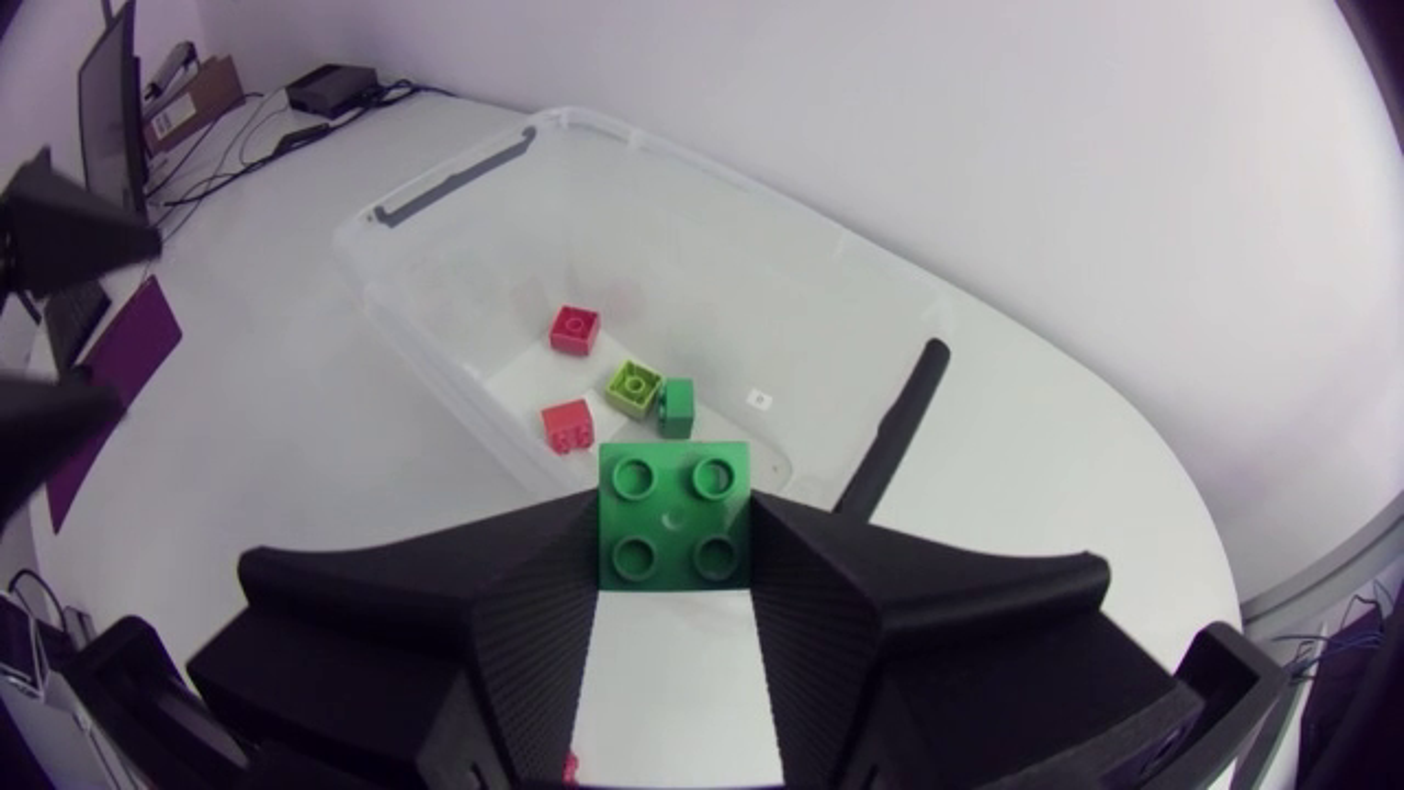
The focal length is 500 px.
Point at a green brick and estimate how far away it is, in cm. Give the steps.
Pixel: (674, 512)
Opposite edges: (674, 439), (674, 591)
Apparent size = 591 - 439 = 152 px
Actual size ≈ 3.0 cm
Depth = focal length · actual size / apparent size = 500 · 3.0 / 152 = 9.9 cm
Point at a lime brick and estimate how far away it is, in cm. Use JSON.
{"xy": [637, 385], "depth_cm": 36.3}
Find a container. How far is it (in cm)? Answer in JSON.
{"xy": [439, 209], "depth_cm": 26.8}
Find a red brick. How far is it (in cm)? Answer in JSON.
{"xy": [575, 330], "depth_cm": 38.4}
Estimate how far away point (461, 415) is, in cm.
17.0
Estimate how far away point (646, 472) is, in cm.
9.7
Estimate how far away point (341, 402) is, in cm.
34.8
